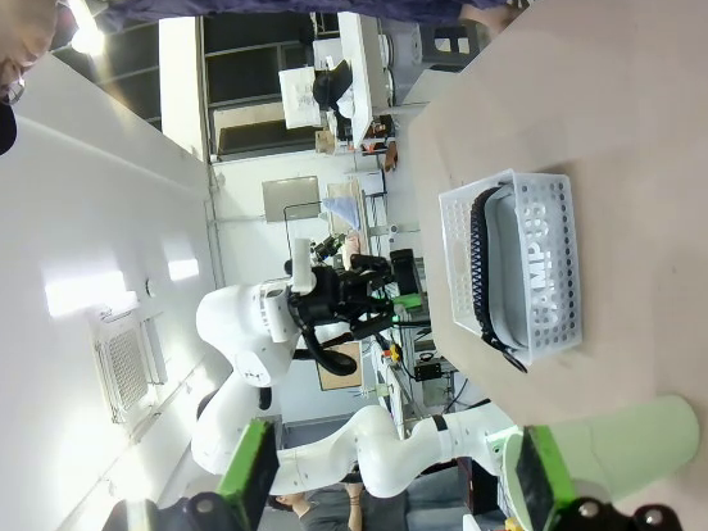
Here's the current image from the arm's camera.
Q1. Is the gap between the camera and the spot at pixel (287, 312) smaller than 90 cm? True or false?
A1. True

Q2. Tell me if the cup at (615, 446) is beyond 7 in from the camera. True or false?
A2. True

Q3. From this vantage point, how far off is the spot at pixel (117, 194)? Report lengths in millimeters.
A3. 3222 mm

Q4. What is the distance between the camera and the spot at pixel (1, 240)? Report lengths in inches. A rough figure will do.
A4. 70 in

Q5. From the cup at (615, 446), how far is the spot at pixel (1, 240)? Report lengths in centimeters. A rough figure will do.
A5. 241 cm

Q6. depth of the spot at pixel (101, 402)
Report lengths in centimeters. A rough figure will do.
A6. 247 cm

